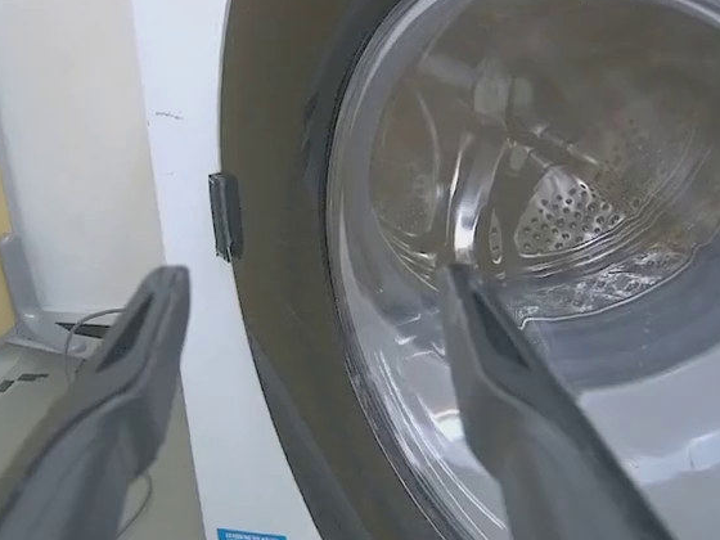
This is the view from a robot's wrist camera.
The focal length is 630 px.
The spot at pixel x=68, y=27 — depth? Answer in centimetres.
Roughly 92.4cm.
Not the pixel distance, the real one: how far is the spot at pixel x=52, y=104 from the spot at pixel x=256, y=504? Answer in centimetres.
Roughly 74.9cm.
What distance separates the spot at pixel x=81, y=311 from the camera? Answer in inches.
Roughly 45.6in.
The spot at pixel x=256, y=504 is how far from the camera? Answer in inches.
Roughly 22.6in.
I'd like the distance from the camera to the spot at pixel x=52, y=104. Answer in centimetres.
Roughly 98.2cm.
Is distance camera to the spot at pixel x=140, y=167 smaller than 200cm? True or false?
True.
